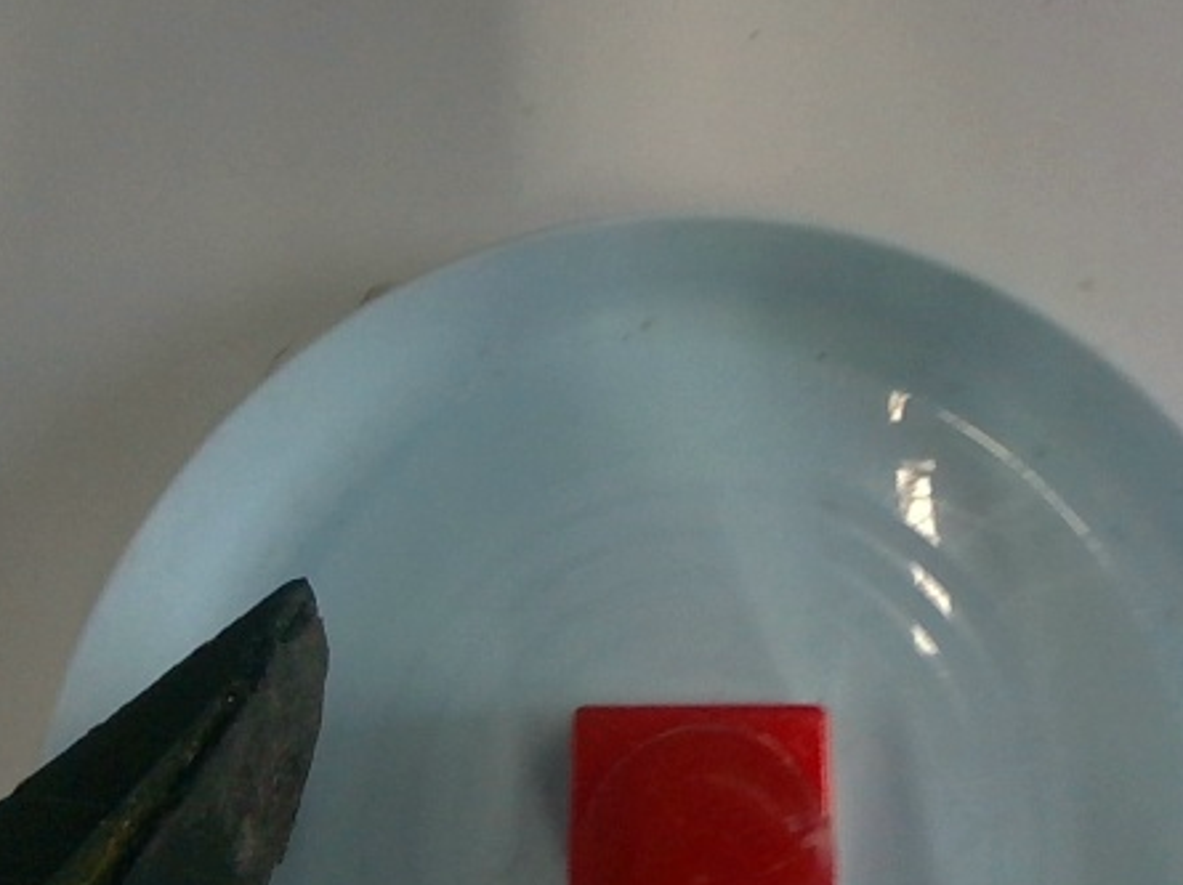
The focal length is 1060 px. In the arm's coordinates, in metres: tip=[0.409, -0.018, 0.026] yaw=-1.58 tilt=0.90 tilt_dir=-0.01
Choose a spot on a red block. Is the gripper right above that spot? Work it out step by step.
Red block: at (703, 849)
Where the gripper would land: (733, 688)
Error right in the picture ≈ -0.006 m
Error up in the picture ≈ -0.021 m
Picture right, in the arm's axes = (cos(yaw), sin(yaw)) = (cos(-1.58), sin(-1.58)) = (-0.009, -1.000)
Picture up, in the arm's axes = (-sin(yaw), cos(yaw)) = (1.000, -0.009)
Move = error right × picture right + error up × picture up = -0.006 × (-0.009, -1.000) + (-0.021) × (1.000, -0.009) = (-0.021, 0.006) m
Target = tip + move = (0.409, -0.018) + (-0.021, 0.006) = (0.388, -0.012) m
Length of the move = √((-0.021)² + 0.006²) = 0.022 m
Lined up (within 0.02 m)? 0.022 ≥ 0.02, so no
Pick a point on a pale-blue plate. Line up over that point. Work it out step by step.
Pale-blue plate: at (679, 415)
Where the gripper would land: (733, 688)
Error right in the picture ≈ -0.009 m
Error up in the picture ≈ 0.044 m
Picture right, in the arm's axes = (cos(yaw), sin(yaw)) = (cos(-1.58), sin(-1.58)) = (-0.009, -1.000)
Picture up, in the arm's axes = (-sin(yaw), cos(yaw)) = (1.000, -0.009)
Move = error right × picture right + error up × picture up = -0.009 × (-0.009, -1.000) + 0.044 × (1.000, -0.009) = (0.044, 0.009) m
Target = tip + move = (0.409, -0.018) + (0.044, 0.009) = (0.453, -0.009) m
Length of the move = √(0.044² + 0.009²) = 0.045 m
Lined up to begin with (within 0.02 m)? 0.045 ≥ 0.02, so no
